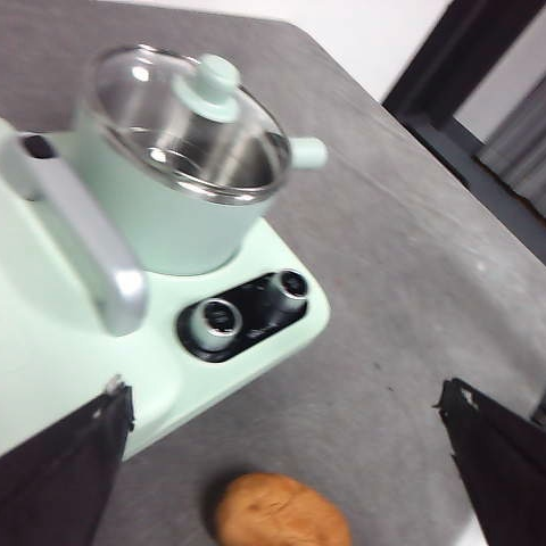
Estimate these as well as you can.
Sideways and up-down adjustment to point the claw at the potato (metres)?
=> Lining the jaws up with the potato requires a translation of 0.005 meters left and 0.200 meters down.
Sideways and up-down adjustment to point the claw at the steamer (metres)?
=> Lining the jaws up with the steamer requires a translation of 0.068 meters left and 0.003 meters up.
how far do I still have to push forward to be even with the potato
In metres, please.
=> The gripper's remaining advance to be level with the potato is 0.163 meters.
